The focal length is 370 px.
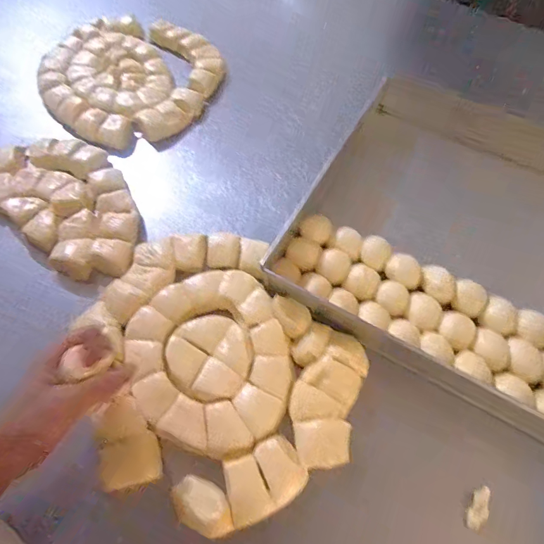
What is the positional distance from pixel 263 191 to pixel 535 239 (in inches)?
19.12

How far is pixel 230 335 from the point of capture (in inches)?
16.40

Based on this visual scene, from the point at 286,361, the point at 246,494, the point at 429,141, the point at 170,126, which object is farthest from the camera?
the point at 429,141

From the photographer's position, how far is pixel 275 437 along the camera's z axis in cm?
37.1

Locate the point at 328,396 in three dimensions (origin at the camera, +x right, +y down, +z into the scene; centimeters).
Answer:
(5.7, 12.6, 38.2)

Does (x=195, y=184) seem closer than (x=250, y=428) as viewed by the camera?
No

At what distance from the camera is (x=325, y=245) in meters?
0.477

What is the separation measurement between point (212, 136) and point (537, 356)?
53.2 cm

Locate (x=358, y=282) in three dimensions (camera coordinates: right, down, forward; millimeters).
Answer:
(104, 13, 450)

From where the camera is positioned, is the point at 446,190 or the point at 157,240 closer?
the point at 157,240

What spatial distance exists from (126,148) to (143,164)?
0.156 feet

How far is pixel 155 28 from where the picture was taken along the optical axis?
670 millimetres

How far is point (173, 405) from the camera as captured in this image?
0.381 metres

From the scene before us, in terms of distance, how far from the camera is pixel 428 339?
0.423 metres

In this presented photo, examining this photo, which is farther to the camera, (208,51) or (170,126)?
(208,51)

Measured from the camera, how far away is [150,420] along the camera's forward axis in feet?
1.236

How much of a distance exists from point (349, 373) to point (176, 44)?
2.219ft

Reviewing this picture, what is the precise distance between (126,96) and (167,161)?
5.36 inches

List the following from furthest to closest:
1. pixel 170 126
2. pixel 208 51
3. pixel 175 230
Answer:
pixel 208 51 > pixel 170 126 > pixel 175 230

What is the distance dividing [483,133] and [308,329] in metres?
0.552

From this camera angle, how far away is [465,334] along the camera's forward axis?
425 millimetres

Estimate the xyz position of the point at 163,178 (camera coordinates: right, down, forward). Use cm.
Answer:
(-15.9, -13.7, 54.0)

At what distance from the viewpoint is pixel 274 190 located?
21.73 inches
